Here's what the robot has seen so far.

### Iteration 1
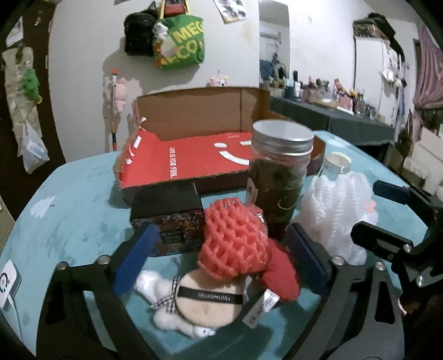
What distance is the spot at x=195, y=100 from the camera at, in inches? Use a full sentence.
The camera is separated from the spot at x=195, y=100 by 16.3 in.

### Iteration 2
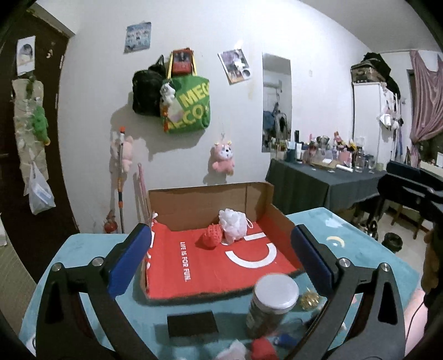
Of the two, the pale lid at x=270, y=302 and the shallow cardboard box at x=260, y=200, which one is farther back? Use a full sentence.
Seen from the camera, of the pale lid at x=270, y=302 and the shallow cardboard box at x=260, y=200 the further one is the shallow cardboard box.
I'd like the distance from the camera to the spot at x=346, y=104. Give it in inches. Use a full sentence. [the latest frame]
The image puts the spot at x=346, y=104 at a depth of 57.7 in.

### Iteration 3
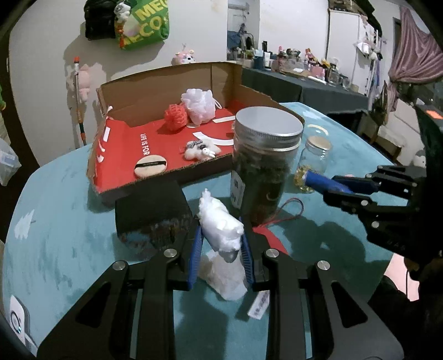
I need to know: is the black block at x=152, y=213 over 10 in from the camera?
no
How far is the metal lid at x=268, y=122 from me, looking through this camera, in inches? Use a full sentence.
The metal lid at x=268, y=122 lies at roughly 4.8 in from the camera.
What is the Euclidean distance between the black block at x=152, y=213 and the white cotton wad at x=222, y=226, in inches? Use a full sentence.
Between the black block at x=152, y=213 and the white cotton wad at x=222, y=226, the distance is 2.6 in.
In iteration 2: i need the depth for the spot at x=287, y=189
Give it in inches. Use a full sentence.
The distance from the camera to the spot at x=287, y=189 is 46.8 in.
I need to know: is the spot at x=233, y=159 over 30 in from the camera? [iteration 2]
yes
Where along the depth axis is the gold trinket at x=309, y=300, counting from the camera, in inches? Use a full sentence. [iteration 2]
Relative to the camera, the gold trinket at x=309, y=300 sits at a depth of 8.6 in.
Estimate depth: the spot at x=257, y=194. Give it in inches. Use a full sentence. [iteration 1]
The z-distance from the camera to the spot at x=257, y=194 is 6.1 in.
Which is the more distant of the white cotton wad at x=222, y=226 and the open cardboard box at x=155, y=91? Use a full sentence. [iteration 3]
Out of the white cotton wad at x=222, y=226 and the open cardboard box at x=155, y=91, the one further from the camera is the open cardboard box.
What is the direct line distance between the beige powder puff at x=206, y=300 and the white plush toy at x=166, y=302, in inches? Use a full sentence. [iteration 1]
The vector from the beige powder puff at x=206, y=300 to the white plush toy at x=166, y=302 has a length of 1.2 in.
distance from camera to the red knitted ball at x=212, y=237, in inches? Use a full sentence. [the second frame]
The red knitted ball at x=212, y=237 has a depth from the camera of 15.5 in.
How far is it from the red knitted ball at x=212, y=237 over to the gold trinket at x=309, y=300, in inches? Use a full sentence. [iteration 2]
From the red knitted ball at x=212, y=237 to the gold trinket at x=309, y=300 it is 10.5 in.
